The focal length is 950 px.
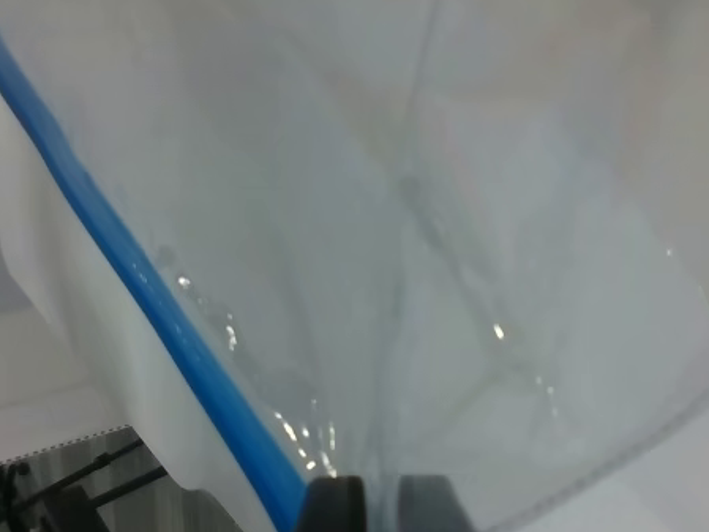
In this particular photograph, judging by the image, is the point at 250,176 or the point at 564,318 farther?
the point at 250,176

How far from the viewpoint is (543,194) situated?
10.08 inches

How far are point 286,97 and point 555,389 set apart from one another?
16.1cm

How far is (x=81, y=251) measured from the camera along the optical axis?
0.664m

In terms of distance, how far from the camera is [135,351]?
1.973ft

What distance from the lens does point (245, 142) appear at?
1.308ft

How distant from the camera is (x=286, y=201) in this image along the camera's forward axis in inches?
14.85

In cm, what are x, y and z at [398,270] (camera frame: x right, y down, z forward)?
(1.5, 0.2, 32.0)

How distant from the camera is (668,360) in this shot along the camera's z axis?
0.230m

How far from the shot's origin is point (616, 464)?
250 millimetres

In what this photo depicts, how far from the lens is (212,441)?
511mm

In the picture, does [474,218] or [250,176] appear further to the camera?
[250,176]

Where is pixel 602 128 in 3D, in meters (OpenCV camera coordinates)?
(0.060, -0.033, 0.235)

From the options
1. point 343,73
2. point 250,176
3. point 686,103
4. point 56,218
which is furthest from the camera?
point 56,218

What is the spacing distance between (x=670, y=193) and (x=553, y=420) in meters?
0.078

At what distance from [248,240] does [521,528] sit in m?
0.177

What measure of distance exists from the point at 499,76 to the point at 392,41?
0.167ft

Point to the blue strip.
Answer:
[103, 228]
